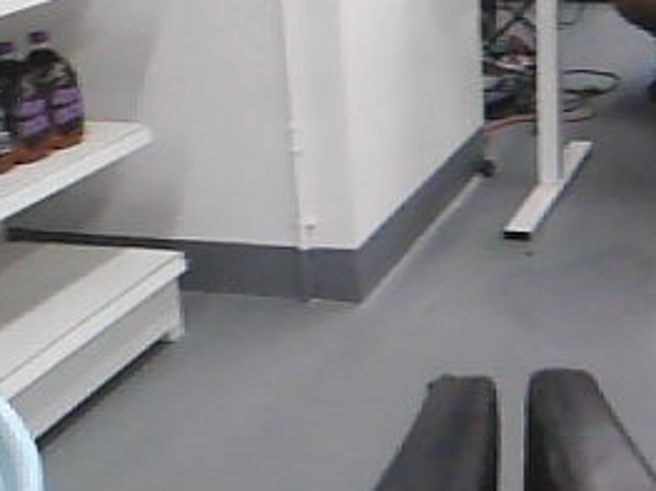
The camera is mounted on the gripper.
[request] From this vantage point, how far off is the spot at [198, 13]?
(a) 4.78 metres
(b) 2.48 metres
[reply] (b)
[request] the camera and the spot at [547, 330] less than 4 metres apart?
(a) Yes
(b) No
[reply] (a)
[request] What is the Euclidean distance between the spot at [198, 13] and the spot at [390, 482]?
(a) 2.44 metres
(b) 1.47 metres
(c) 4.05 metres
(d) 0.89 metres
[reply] (a)
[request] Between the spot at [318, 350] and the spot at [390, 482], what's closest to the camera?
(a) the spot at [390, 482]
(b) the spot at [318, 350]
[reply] (a)
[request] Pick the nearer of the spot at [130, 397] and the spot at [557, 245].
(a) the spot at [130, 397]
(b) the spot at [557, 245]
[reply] (a)
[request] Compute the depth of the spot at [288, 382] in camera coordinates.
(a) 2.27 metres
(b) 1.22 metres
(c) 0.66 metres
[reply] (a)
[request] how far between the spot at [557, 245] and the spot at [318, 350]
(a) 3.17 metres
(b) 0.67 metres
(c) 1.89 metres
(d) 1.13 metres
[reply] (b)
